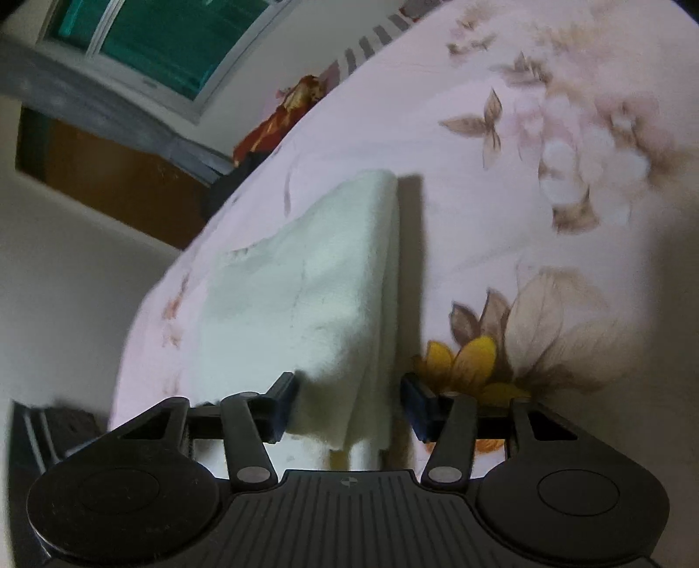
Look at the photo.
Could you tell me how far apart pixel [406, 54] and pixel [170, 124] really are?
Answer: 1810 millimetres
How far does pixel [170, 124] lie from the point of view of this shot?
Answer: 1461 millimetres
What's the depth to pixel [607, 341]?
Answer: 86 millimetres
What's the distance from my viewpoint to pixel [423, 454]?
Answer: 123 millimetres
How far from pixel [193, 147] is pixel [607, 341]?
Answer: 1995 millimetres
Which is closer to the camera if you compare pixel [323, 515] and pixel [177, 299]?
Answer: pixel [323, 515]
